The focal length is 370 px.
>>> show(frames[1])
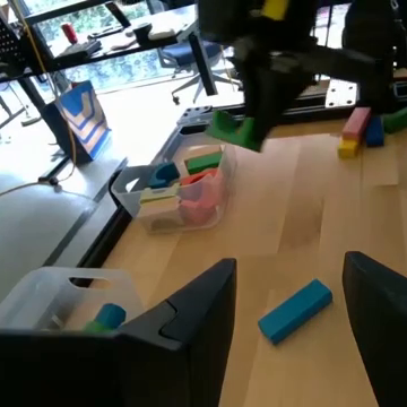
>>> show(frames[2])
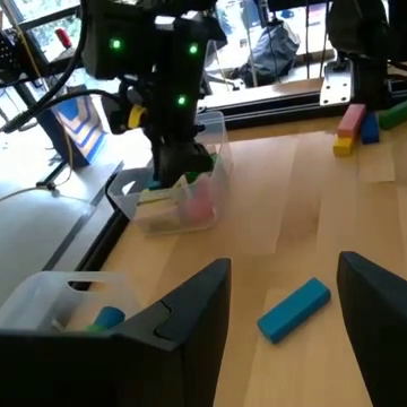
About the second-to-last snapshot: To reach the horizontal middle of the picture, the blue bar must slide left.
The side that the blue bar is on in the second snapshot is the right.
